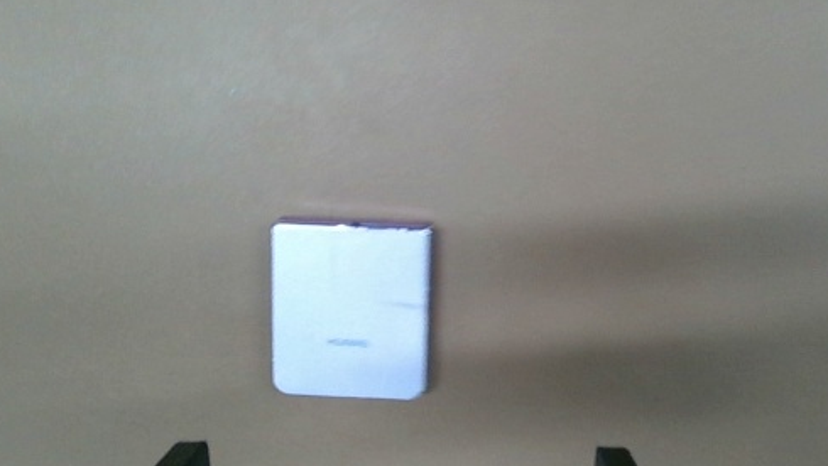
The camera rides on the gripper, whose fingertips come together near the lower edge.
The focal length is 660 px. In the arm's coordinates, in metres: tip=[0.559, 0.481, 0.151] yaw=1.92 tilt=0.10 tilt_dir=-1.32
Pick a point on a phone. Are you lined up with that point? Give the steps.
Phone: pixel (350, 308)
Where the gripper would land: (458, 311)
Offset right in the image: about -0.052 m
Offset up in the image: about 0.004 m
Image right, in the arm's axes = (cos(yaw), sin(yaw)) = (cos(1.92), sin(1.92)) = (-0.342, 0.940)
Image up, in the arm's axes = (-sin(yaw), cos(yaw)) = (-0.940, -0.342)
Move = offset right * image right + offset up * image up = -0.052 * (-0.342, 0.940) + 0.004 * (-0.940, -0.342) = (0.014, -0.050) m
Target = tip + move = (0.559, 0.481) + (0.014, -0.050) = (0.573, 0.431) m
Length of the move = sqrt(0.014^2 + (-0.050)^2) = 0.052 m
Lined up (within 0.02 m)? 0.052 >= 0.02, so no
